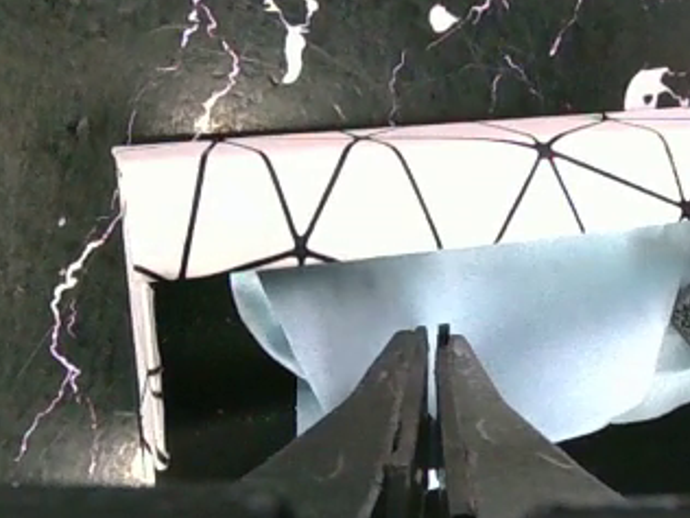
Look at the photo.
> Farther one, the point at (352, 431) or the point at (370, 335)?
the point at (370, 335)
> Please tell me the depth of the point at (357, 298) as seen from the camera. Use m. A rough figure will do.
0.17 metres, roughly.
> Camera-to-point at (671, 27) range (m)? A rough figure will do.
It's 0.20 metres away.
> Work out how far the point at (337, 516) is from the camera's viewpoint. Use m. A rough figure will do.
Looks like 0.07 metres.
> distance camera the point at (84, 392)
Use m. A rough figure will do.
The point at (84, 392) sits about 0.17 metres away.
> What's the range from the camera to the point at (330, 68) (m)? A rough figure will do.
About 0.17 metres from the camera.
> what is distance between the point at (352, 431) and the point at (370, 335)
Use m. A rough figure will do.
The distance is about 0.07 metres.
